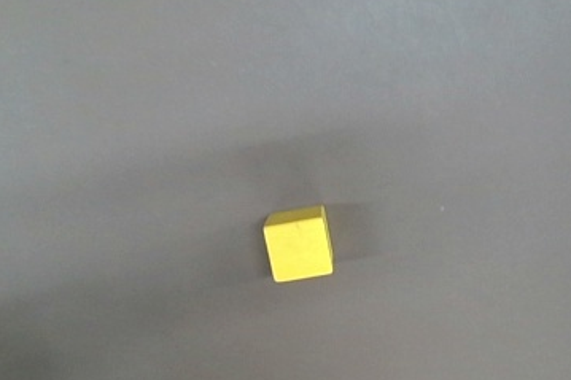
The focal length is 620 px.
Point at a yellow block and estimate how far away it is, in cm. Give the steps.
Position in the image: (299, 248)
Edges: (292, 209), (304, 277)
Size in the image = √((304 - 292)² + (277 - 209)²) = 69 px
Physical size ≈ 5.9 cm
Distance = focal length · physical size / size in the image = 620 · 5.9 / 69 = 53.0 cm
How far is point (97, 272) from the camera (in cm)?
56.0
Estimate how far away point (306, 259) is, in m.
0.51
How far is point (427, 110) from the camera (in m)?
0.52
